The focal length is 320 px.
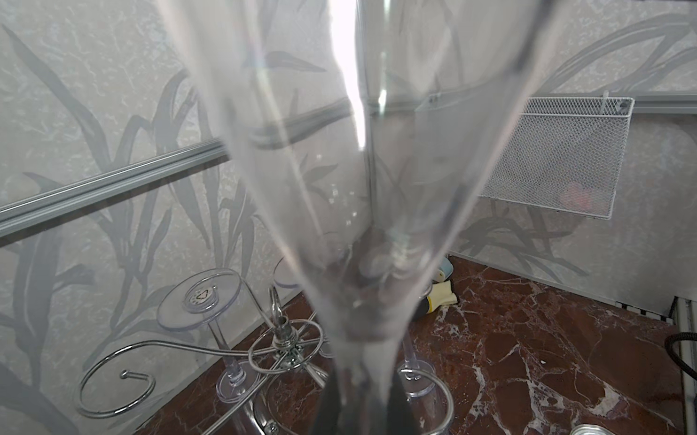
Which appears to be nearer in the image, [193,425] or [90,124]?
[90,124]

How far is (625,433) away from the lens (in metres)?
0.442

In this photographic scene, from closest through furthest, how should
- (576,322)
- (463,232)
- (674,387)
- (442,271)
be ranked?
1. (674,387)
2. (576,322)
3. (442,271)
4. (463,232)

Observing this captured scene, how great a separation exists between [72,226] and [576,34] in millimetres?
895

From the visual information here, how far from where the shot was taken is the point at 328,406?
0.077 m

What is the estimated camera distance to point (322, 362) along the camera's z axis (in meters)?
0.258

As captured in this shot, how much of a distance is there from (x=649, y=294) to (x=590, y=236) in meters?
0.155

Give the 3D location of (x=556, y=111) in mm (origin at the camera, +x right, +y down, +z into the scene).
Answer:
(398, -190, 570)

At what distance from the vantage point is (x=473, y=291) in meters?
0.718

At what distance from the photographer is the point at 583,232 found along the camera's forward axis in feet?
2.196

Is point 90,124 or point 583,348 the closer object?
point 90,124

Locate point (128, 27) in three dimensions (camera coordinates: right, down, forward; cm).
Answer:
(-34.1, -27.8, 49.6)

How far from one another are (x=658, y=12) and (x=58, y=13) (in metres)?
0.890

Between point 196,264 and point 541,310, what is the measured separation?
27.84 inches

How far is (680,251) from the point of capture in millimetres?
570

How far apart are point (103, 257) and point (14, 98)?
23.7cm

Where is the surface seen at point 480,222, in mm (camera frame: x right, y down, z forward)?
(357, 12, 832)

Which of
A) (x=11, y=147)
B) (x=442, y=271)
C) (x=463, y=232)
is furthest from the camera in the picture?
(x=463, y=232)

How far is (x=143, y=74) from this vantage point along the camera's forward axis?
20.62 inches

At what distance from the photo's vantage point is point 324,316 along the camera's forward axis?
0.382 feet

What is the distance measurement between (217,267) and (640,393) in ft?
2.542

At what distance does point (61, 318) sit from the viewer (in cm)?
52.1
